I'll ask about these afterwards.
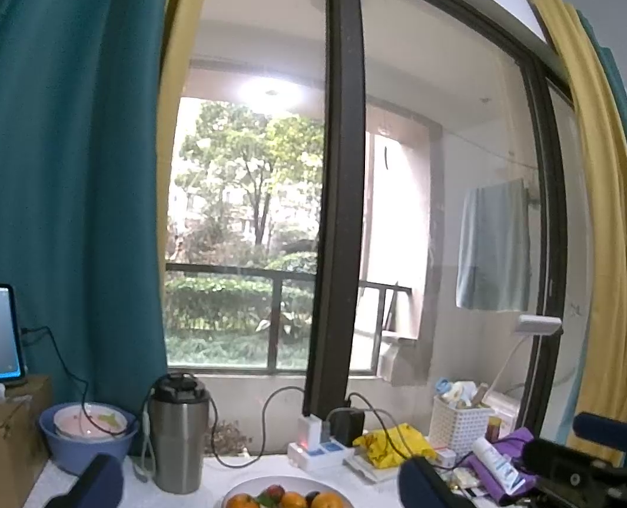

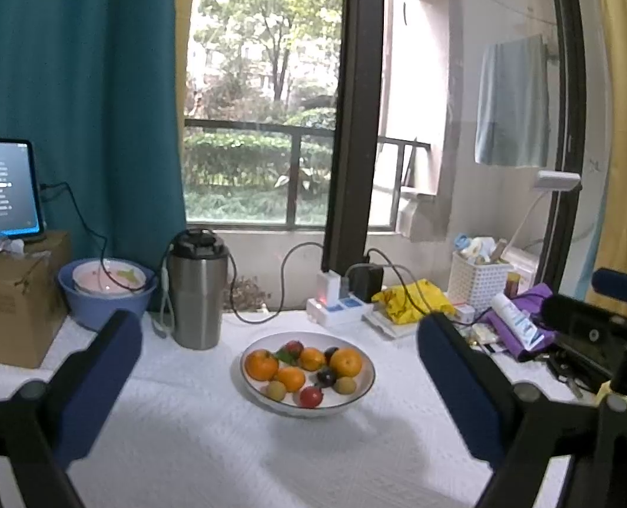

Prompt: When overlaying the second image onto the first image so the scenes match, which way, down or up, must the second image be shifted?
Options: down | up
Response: down

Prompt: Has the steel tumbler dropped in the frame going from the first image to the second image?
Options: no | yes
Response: no

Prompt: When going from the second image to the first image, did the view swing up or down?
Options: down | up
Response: up

